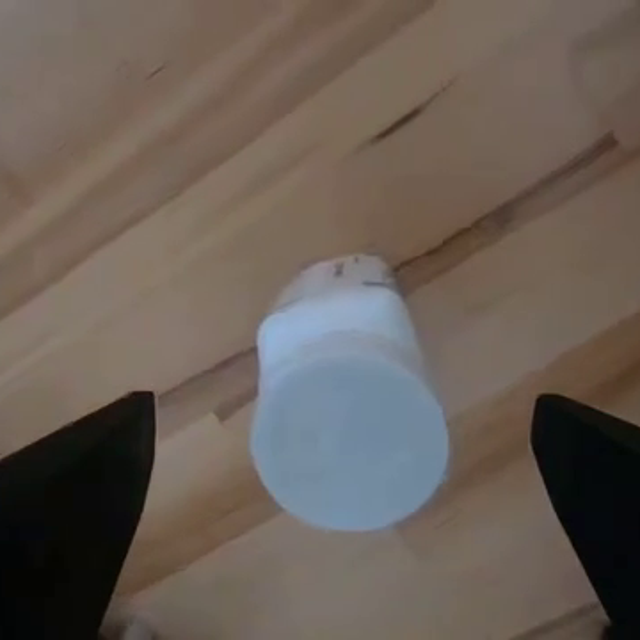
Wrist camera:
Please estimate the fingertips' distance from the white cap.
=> About 2 mm from the white cap.
